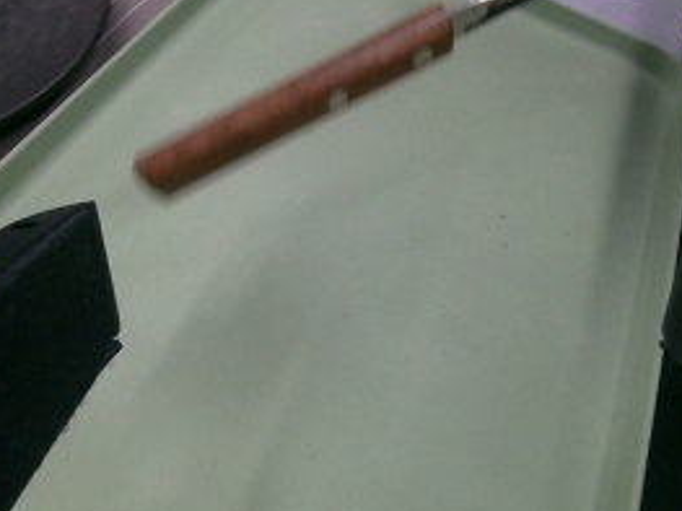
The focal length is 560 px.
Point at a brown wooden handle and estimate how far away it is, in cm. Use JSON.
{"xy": [403, 47], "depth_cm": 15.2}
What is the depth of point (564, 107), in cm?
30.3
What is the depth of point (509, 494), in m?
0.20
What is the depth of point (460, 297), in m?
0.23
